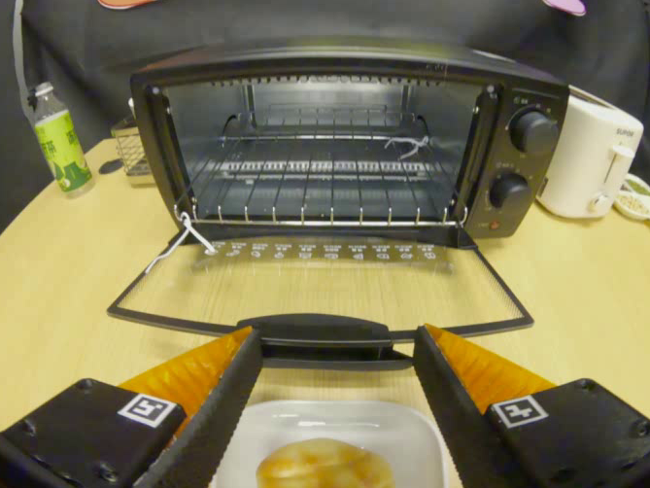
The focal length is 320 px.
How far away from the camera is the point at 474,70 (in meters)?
0.159

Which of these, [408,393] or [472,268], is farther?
[472,268]

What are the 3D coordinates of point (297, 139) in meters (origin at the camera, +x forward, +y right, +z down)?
(0.381, -0.036, -0.150)

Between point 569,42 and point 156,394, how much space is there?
92.0 cm

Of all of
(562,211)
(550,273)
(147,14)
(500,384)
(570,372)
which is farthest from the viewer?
(147,14)

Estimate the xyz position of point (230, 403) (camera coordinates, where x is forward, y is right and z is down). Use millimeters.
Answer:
(99, -35, 68)

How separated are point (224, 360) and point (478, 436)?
0.097m

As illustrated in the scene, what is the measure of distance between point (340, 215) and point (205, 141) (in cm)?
15.2

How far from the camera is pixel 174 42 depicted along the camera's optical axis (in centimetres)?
43.2

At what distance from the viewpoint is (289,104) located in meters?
0.375

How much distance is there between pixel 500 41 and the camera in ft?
1.450

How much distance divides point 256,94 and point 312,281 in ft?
0.909

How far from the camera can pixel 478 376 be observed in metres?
0.096

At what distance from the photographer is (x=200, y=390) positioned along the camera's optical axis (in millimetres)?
93

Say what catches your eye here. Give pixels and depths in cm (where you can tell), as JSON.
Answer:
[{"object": "round pancake-like food", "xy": [324, 473]}, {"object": "toaster oven", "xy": [348, 138], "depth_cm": 38.0}, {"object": "white plate", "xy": [411, 439], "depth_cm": 15.2}]

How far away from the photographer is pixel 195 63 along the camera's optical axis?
0.532ft

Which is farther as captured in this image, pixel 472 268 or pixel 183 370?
pixel 472 268

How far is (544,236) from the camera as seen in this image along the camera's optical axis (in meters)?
0.295
